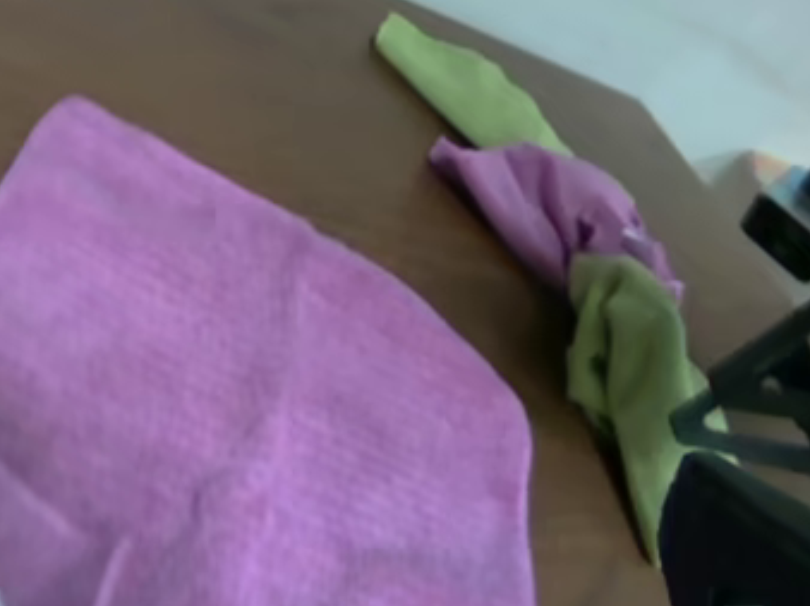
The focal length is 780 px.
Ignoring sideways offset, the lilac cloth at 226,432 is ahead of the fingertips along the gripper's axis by 0.183 metres.
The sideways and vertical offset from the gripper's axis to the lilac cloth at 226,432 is 0.030 metres left and 0.154 metres down.
